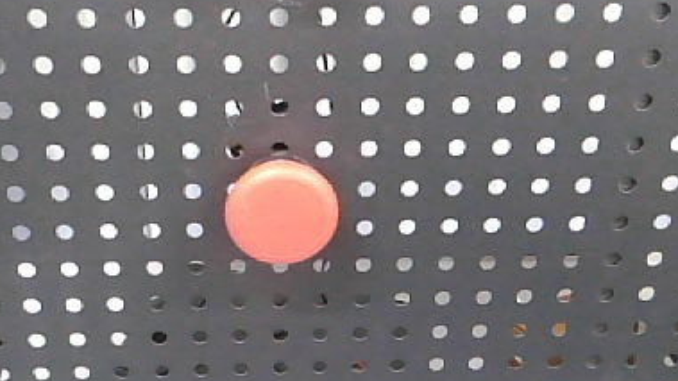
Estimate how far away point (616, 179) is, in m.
0.323
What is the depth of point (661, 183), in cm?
32.4
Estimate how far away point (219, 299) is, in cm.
33.9
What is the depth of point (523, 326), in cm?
34.8
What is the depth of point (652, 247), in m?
0.336
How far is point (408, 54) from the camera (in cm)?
29.7
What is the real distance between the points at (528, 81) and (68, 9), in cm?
15.7
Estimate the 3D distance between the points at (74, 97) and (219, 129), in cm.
5.0
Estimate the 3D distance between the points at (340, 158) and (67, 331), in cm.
12.6
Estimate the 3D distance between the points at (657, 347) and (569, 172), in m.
0.092
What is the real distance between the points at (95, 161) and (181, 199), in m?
0.033
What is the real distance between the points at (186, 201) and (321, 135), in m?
0.055
